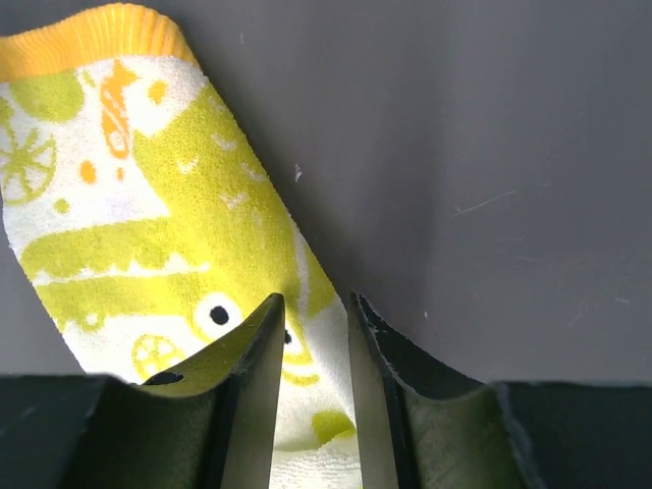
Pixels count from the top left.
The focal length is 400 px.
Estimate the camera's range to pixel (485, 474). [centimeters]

Somewhere near 3.7 cm.

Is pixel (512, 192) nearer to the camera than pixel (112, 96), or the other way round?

Pixel (512, 192) is closer to the camera.

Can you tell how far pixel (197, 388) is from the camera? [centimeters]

The depth is 6.5 cm.

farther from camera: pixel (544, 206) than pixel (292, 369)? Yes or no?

no

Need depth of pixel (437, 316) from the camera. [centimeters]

Looks like 15.9 cm.

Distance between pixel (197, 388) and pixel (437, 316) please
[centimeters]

Around 11.4 cm, point to point.

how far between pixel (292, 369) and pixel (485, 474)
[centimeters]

About 14.1 cm apart.

